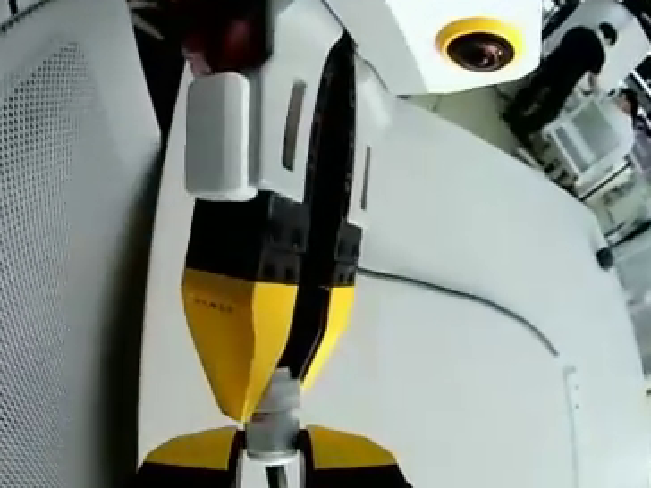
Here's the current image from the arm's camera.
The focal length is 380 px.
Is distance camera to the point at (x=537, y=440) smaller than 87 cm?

Yes.

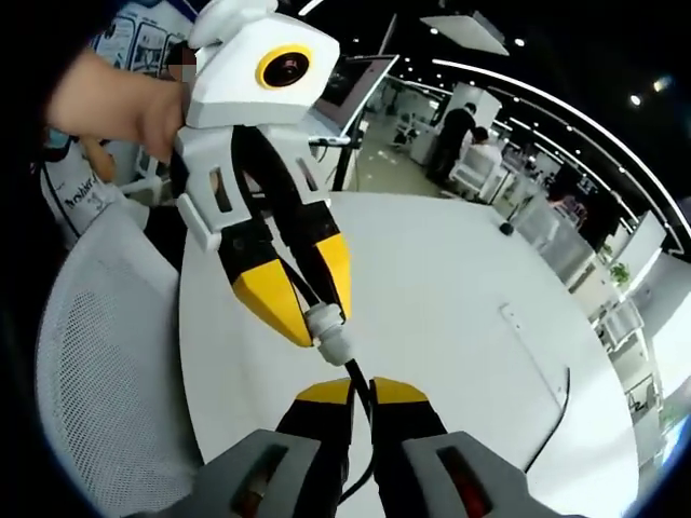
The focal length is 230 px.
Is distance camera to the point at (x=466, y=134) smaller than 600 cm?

Yes.

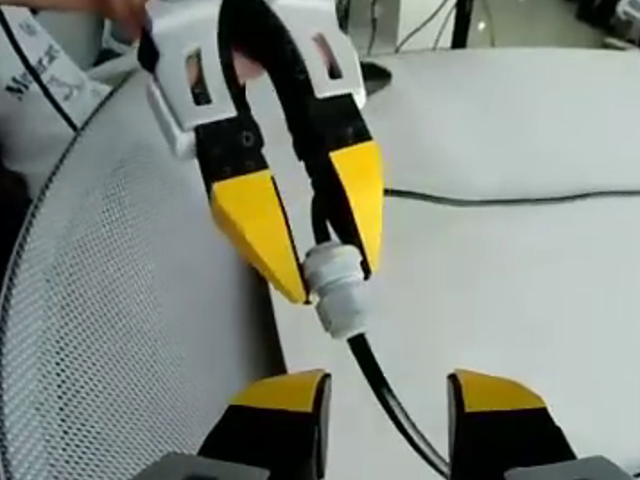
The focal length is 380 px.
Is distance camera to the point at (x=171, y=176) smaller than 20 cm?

No.

